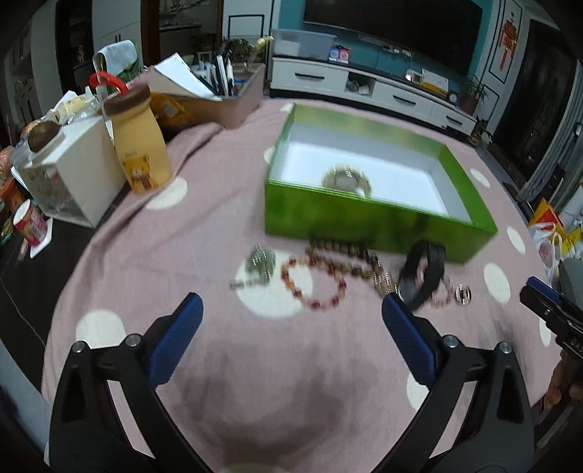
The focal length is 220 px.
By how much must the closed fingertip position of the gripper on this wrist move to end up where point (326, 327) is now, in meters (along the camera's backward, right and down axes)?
(-0.053, 0.031, 0.051)

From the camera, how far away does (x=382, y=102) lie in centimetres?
157.7

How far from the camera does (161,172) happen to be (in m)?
0.260

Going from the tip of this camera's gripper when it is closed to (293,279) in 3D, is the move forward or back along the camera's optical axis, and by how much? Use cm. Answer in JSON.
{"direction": "forward", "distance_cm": 7.9}

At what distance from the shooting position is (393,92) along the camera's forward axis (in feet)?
4.851

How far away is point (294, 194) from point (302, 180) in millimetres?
116

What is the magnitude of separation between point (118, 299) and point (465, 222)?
365 mm

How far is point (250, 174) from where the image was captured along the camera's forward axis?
0.299m

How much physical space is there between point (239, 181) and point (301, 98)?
1.732 metres

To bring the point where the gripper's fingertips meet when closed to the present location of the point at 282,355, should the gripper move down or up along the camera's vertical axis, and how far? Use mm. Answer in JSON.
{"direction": "down", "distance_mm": 68}

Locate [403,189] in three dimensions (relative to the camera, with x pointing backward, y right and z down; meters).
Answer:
(-0.317, 0.177, -0.065)

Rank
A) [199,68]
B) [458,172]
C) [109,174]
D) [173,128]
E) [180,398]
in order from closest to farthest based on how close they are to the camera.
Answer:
1. [180,398]
2. [109,174]
3. [458,172]
4. [173,128]
5. [199,68]

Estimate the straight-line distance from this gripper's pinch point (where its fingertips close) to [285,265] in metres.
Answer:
0.087

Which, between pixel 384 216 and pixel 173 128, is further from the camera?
pixel 173 128

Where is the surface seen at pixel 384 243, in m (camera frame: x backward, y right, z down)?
(-0.225, 0.100, 0.014)

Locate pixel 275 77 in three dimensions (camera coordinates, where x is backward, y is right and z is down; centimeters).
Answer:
(-148.7, -12.5, -122.4)

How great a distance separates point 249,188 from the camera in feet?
0.925

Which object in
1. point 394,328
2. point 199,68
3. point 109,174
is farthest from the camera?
point 199,68

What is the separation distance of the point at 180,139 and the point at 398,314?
1.234ft

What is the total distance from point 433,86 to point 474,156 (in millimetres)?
1779

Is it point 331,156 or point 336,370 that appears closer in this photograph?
point 336,370

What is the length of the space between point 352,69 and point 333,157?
63.70 inches

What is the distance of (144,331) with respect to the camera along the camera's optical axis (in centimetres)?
15.6

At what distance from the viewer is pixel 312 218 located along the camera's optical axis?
20.9 cm

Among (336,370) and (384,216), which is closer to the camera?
(336,370)

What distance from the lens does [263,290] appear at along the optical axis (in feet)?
0.654

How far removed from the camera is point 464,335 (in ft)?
0.581
